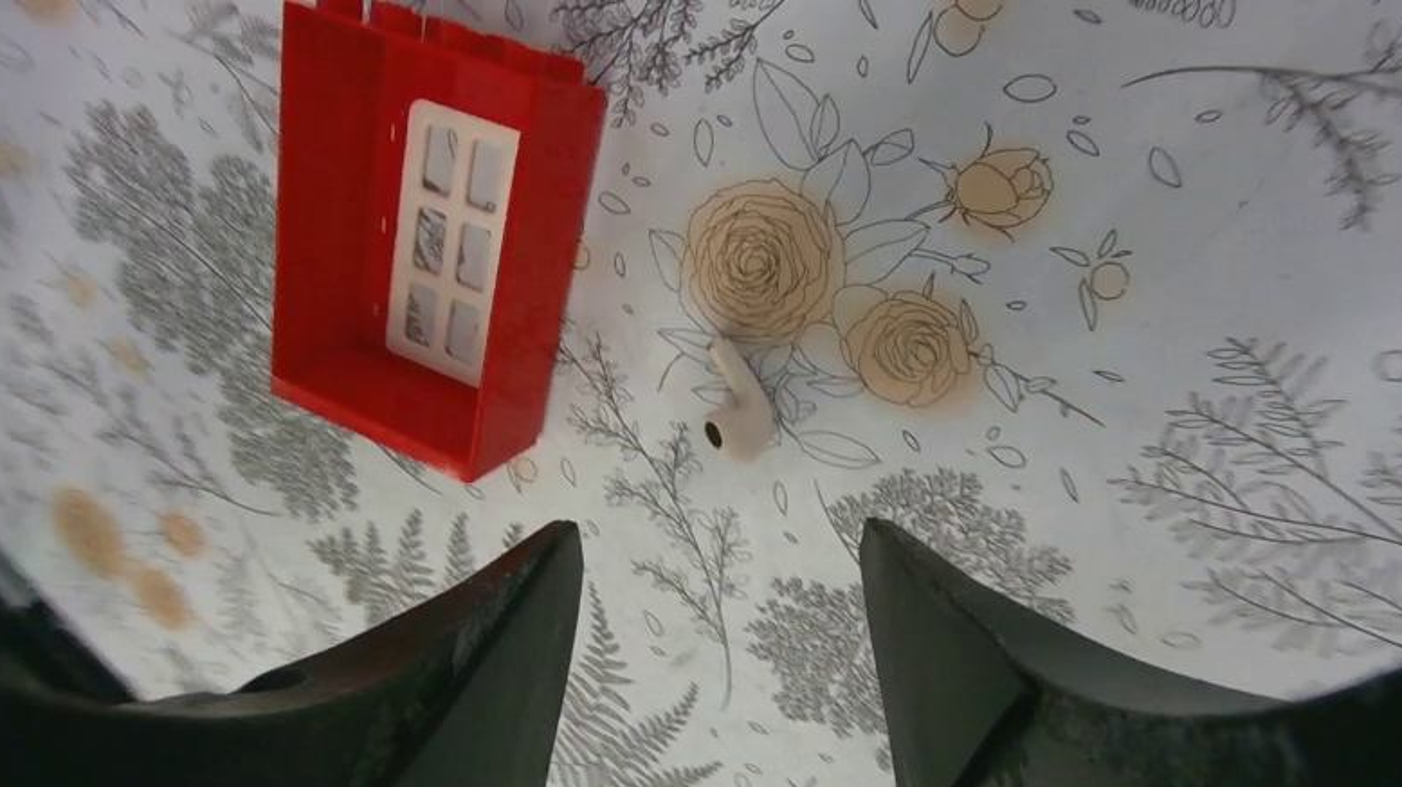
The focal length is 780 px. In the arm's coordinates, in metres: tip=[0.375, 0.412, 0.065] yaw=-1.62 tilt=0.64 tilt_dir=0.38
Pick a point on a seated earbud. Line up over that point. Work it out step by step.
Seated earbud: at (741, 424)
Spot straight below the gripper: (786, 452)
Gap right in the picture: about -0.010 m
Gap up in the picture: about 0.007 m
Picture right, in the arm's axes = (cos(yaw), sin(yaw)) = (cos(-1.62), sin(-1.62)) = (-0.049, -0.999)
Picture up, in the arm's axes = (-sin(yaw), cos(yaw)) = (0.999, -0.049)
Move = gap right * picture right + gap up * picture up = -0.010 * (-0.049, -0.999) + 0.007 * (0.999, -0.049) = (0.007, 0.010) m
New position = tip + move = (0.375, 0.412) + (0.007, 0.010) = (0.382, 0.422) m
Length of the move = sqrt(0.007^2 + 0.010^2) = 0.012 m
Lined up to begin with (within 0.02 m)? 0.012 < 0.02, so yes
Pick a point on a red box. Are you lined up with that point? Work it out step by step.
Red box: at (411, 332)
Spot straight below the gripper: (786, 452)
Gap right in the picture: about -0.110 m
Gap up in the picture: about 0.027 m
Picture right, in the arm's axes = (cos(yaw), sin(yaw)) = (cos(-1.62), sin(-1.62)) = (-0.049, -0.999)
Picture up, in the arm's axes = (-sin(yaw), cos(yaw)) = (0.999, -0.049)
Move = gap right * picture right + gap up * picture up = -0.110 * (-0.049, -0.999) + 0.027 * (0.999, -0.049) = (0.032, 0.109) m
New position = tip + move = (0.375, 0.412) + (0.032, 0.109) = (0.407, 0.521) m
Length of the move = sqrt(0.032^2 + 0.109^2) = 0.114 m
Lined up (within 0.02 m)? 0.114 >= 0.02, so no
